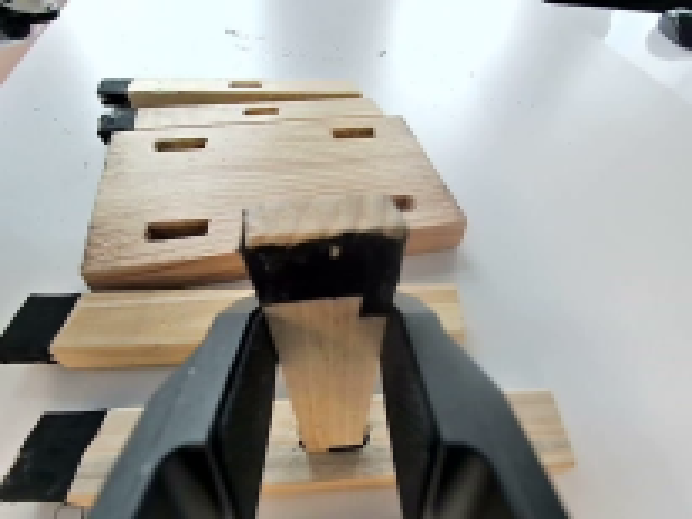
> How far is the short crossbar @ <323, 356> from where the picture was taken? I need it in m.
About 0.084 meters
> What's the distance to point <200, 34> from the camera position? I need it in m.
About 0.386 meters
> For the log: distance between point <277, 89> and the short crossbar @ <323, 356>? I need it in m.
About 0.268 meters
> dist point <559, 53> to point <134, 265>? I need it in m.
About 0.511 meters
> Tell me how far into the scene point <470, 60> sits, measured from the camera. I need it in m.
About 0.372 meters
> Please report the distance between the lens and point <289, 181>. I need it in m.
About 0.206 meters
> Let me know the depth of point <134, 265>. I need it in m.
About 0.164 meters
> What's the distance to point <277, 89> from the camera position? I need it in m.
About 0.278 meters
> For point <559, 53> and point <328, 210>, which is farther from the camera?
Point <559, 53>
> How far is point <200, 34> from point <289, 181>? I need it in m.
About 0.316 meters
